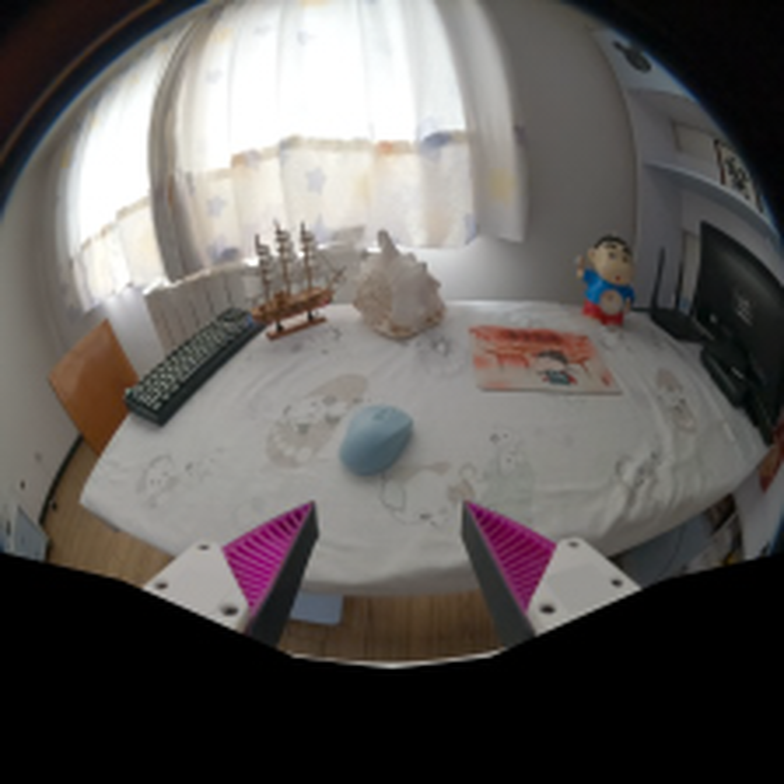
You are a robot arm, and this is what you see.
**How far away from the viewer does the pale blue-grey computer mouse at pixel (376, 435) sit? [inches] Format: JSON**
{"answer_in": 12.9}

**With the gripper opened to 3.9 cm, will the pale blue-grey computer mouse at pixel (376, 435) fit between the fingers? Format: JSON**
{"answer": false}

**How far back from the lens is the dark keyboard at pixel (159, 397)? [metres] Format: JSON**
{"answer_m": 0.386}

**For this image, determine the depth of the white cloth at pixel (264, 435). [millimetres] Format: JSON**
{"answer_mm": 376}

